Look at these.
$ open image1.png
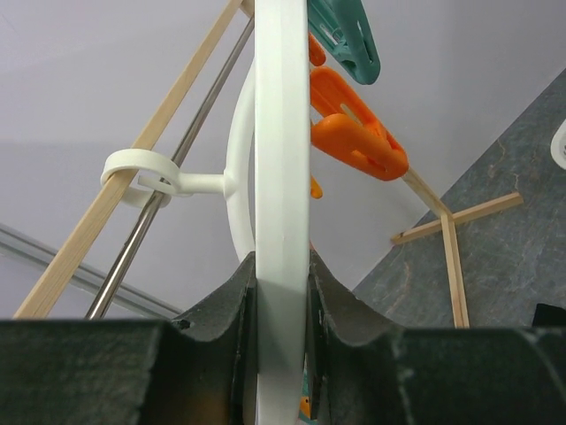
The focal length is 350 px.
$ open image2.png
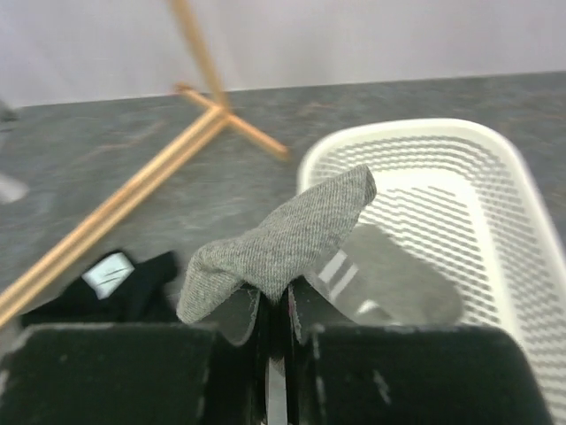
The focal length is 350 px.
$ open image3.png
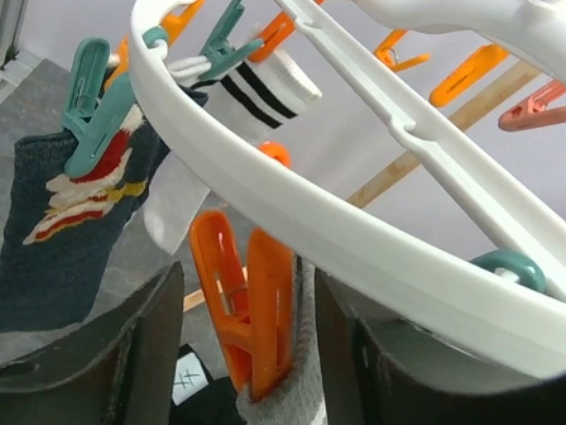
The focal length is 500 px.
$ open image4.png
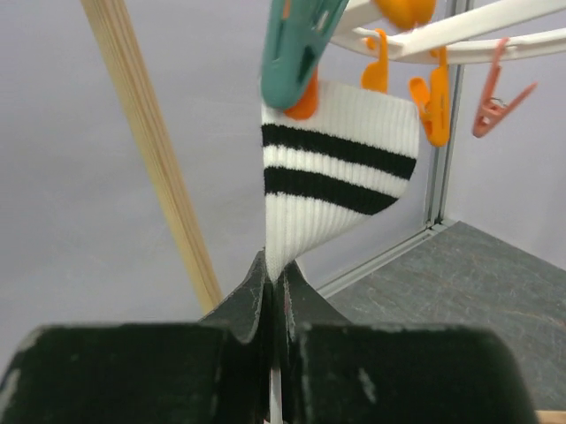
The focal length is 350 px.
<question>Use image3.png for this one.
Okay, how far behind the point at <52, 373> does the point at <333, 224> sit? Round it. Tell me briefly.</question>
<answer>I'd say 0.03 m.</answer>
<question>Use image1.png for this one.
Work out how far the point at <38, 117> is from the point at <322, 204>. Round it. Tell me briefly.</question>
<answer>About 0.51 m, straight-line.</answer>
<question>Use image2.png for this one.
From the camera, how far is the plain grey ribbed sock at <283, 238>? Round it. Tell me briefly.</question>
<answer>Looks like 0.11 m.</answer>
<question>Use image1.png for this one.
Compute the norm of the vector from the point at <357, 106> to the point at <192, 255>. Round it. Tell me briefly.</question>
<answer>Roughly 0.62 m in a straight line.</answer>
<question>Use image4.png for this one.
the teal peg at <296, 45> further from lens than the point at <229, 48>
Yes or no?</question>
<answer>no</answer>
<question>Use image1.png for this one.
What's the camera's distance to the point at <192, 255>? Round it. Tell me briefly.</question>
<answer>Maybe 0.70 m.</answer>
